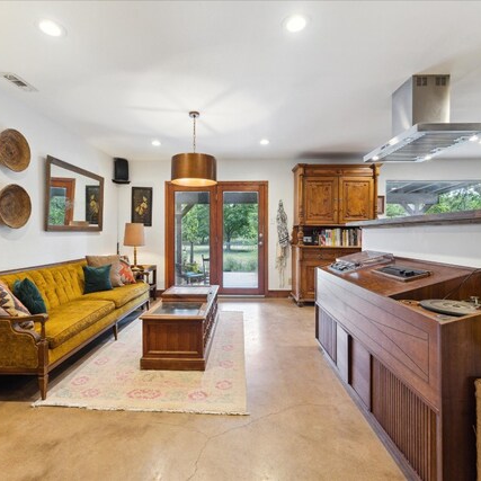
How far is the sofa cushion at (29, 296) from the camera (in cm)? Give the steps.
Edge pixels: (17, 280), (45, 313)
Real span ≈ 37.6 cm
Span in pixels = √((45 - 17)² + (313 - 280)²) = 43 px
Focal length ≈ 300 px
Depth = focal length × real span / span in pixels = 300 × 37.6 / 43 = 262.3 cm
